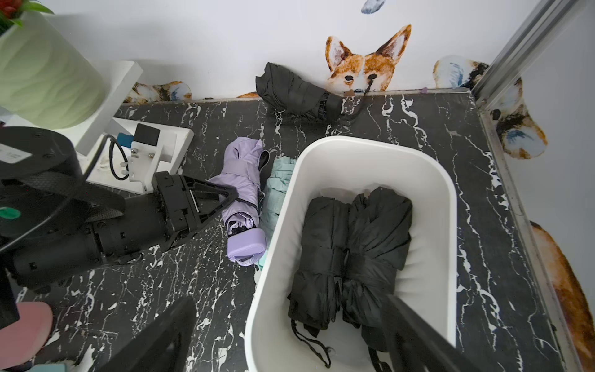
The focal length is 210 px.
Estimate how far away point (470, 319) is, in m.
0.276
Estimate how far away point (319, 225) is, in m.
0.287
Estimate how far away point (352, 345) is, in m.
0.283
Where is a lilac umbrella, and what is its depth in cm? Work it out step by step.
Pixel: (240, 173)
Edge pixels: (235, 139), (238, 263)
Apparent size = √((238 - 235)² + (263 - 139)²) = 124 px
Physical size ≈ 18.9 cm
Depth = focal length · physical size / apparent size = 210 · 18.9 / 124 = 32.0 cm
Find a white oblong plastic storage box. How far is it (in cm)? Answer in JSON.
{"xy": [344, 166], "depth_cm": 27.9}
